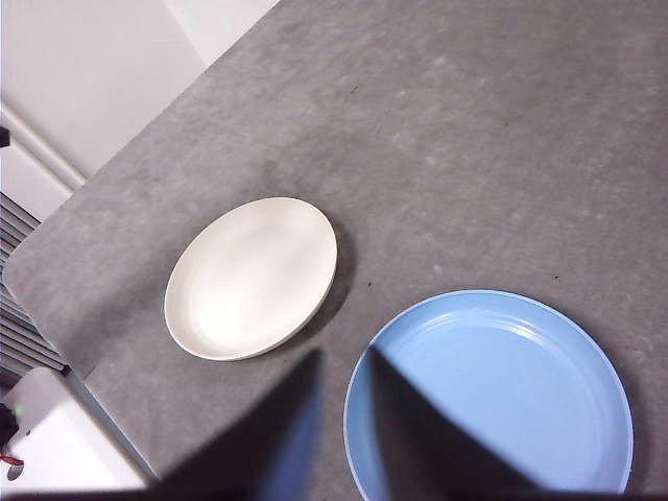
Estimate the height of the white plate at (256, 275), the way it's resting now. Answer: 2.2 centimeters
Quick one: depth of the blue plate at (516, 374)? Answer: 36.4 centimeters
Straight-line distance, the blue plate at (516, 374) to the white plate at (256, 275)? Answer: 28.2 centimeters
